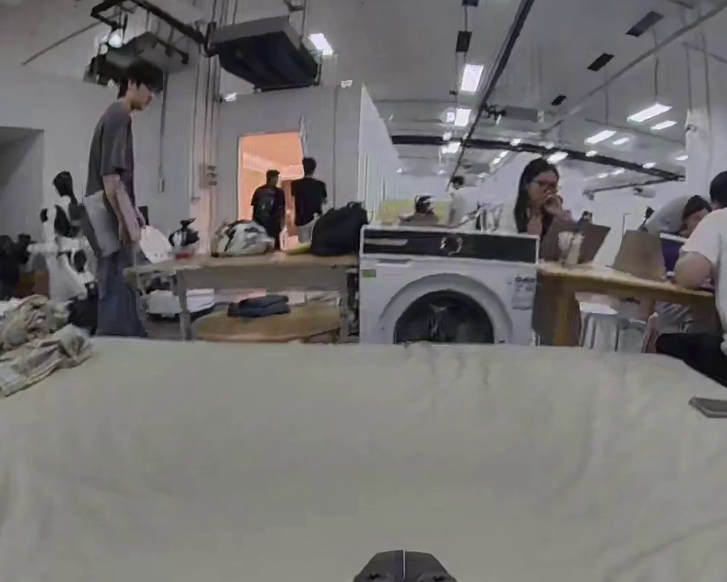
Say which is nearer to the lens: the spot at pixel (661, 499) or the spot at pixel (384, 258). The spot at pixel (661, 499) is the nearer one.
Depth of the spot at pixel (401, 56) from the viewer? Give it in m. I'd say 7.31m.
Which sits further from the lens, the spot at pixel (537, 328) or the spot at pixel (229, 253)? My answer is the spot at pixel (229, 253).
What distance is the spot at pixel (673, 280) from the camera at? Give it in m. Maybe 1.18m.
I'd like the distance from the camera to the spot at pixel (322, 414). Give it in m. The depth is 0.58m.
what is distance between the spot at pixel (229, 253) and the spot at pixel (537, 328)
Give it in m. Looks like 1.27m.
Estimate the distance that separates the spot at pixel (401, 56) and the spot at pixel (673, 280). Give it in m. My estimate is 7.66m.
